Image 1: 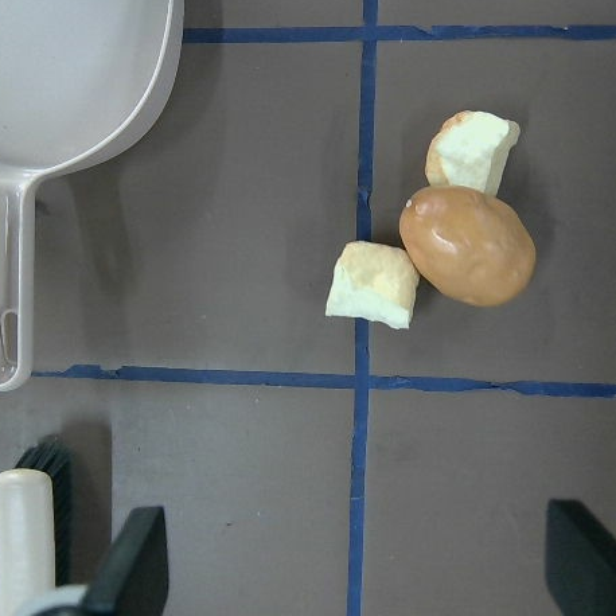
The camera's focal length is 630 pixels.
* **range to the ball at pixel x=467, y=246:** 33.9 centimetres.
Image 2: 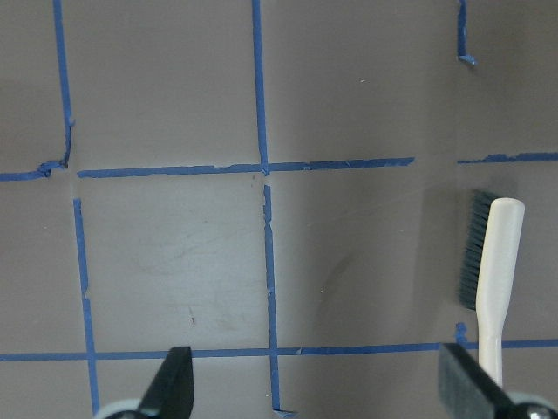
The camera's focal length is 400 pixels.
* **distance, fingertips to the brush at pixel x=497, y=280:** 38.2 centimetres.
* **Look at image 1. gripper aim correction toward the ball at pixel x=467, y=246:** Right by 7.5 centimetres / up by 6.3 centimetres.
